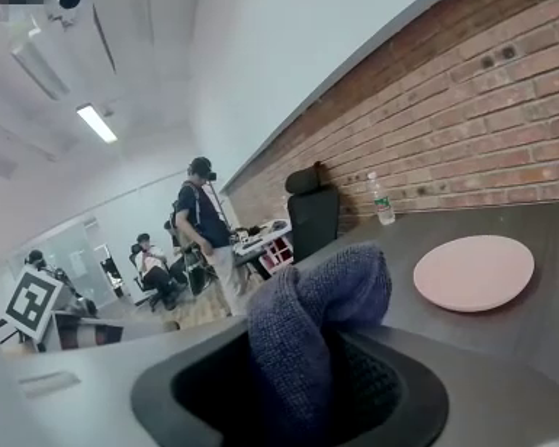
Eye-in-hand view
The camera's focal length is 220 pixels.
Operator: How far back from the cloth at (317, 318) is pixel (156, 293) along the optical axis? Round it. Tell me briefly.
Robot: Around 3.4 metres deeper.
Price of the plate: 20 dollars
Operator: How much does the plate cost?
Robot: The plate costs 20 dollars.
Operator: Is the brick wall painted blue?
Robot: No, the bricks are reddish-brown.
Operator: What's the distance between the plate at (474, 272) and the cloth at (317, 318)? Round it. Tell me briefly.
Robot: About 0.5 metres apart.
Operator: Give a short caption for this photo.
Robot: Gripper camera view of an office workspace
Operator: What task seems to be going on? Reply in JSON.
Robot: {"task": "handling a blue cloth over a table"}
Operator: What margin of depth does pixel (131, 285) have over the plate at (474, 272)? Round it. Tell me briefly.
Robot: 3.4 metres behind.
